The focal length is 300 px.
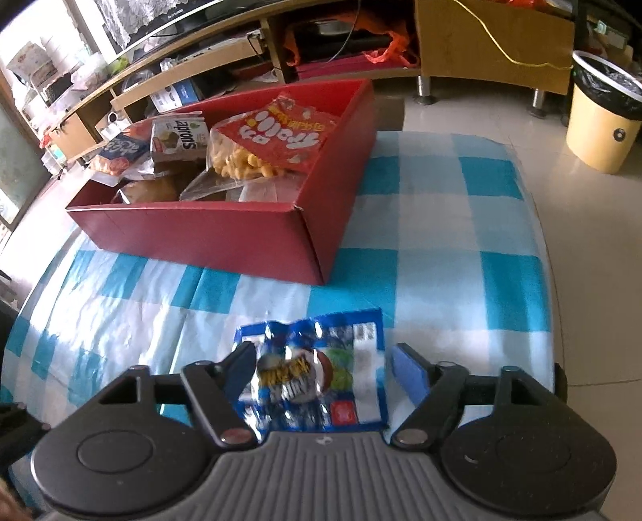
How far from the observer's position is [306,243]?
158 mm

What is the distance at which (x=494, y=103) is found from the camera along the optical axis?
726 mm

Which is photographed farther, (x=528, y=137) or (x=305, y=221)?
(x=528, y=137)

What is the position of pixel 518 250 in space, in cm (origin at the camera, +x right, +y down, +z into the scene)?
(13.7, -2.0, 17.8)

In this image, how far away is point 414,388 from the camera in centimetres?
10.5

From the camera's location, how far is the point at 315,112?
214mm

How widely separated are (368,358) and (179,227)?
0.144m

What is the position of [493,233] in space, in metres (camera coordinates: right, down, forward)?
(0.123, -0.033, 0.190)

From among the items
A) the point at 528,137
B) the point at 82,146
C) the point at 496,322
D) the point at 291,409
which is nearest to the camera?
the point at 291,409

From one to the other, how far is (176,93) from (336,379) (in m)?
1.158

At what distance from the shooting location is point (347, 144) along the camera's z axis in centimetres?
19.0

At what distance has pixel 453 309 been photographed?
6.66 inches

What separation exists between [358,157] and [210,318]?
0.546 ft

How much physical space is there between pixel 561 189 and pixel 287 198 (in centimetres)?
67.6

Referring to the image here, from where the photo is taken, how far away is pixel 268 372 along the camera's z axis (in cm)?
13.6

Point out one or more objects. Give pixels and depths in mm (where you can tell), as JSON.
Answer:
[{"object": "yellow waste bin", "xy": [602, 120]}, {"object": "brown-and-white carton", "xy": [181, 138], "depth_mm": 230}, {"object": "long low wooden cabinet", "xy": [494, 44]}, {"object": "open red cardboard box", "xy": [209, 237], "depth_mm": 182}, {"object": "pale tiled floor", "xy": [482, 116], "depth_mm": 694}, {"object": "blue snack packet", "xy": [317, 373], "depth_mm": 133}]

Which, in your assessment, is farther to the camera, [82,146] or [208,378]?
[82,146]

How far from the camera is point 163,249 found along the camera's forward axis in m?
0.222
